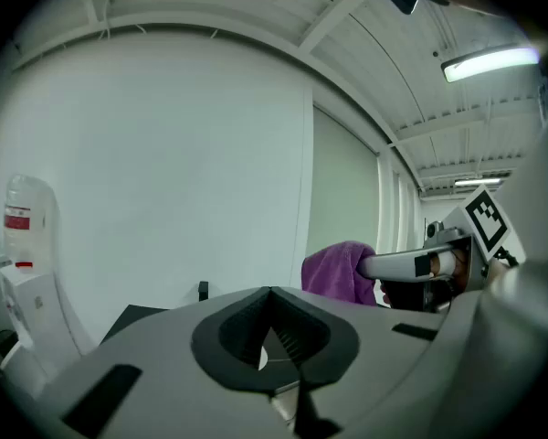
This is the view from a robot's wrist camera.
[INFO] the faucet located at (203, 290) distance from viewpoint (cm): 52.4
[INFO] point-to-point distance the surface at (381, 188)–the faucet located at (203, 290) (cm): 262.3
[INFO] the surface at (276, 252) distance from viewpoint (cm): 82.1
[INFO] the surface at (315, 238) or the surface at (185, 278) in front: surface at (185, 278)
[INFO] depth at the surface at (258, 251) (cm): 76.7
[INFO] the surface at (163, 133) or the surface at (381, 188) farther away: surface at (381, 188)
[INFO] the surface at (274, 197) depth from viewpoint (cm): 81.2
